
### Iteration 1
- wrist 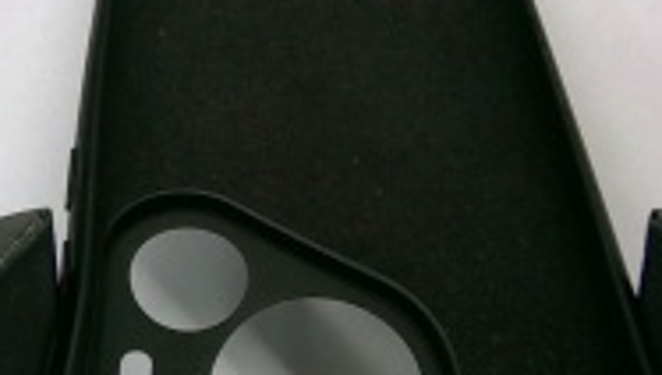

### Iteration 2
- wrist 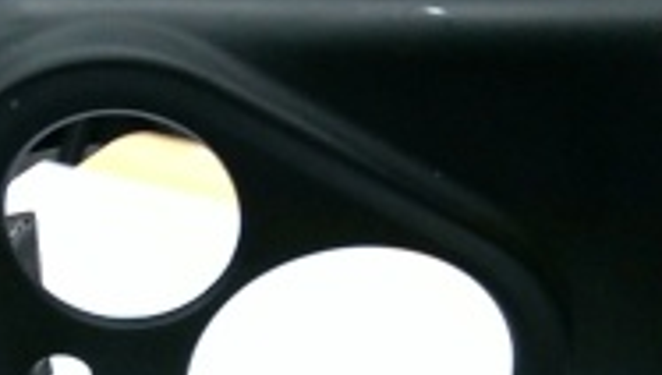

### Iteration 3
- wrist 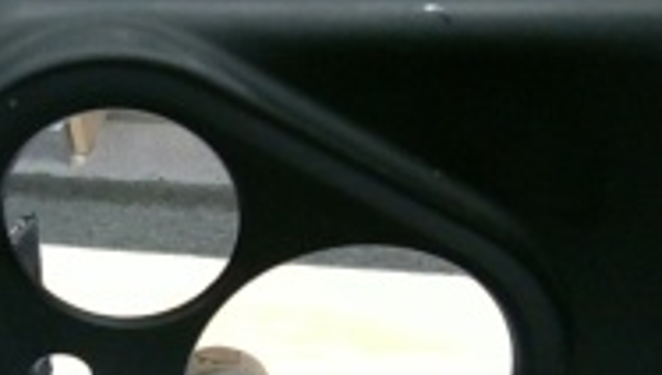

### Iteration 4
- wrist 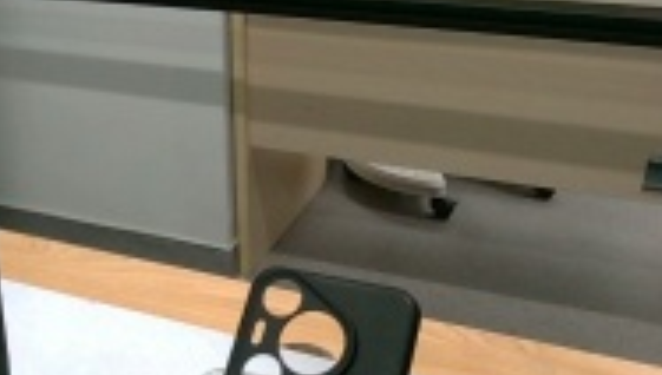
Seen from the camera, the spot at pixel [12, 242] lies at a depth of 639 millimeters.
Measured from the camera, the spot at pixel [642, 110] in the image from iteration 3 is 66 millimeters away.
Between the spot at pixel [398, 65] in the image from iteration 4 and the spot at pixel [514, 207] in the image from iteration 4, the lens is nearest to the spot at pixel [398, 65] in the image from iteration 4.
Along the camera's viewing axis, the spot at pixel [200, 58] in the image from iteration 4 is 1586 millimeters out.
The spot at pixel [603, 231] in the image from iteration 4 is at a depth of 2076 millimeters.
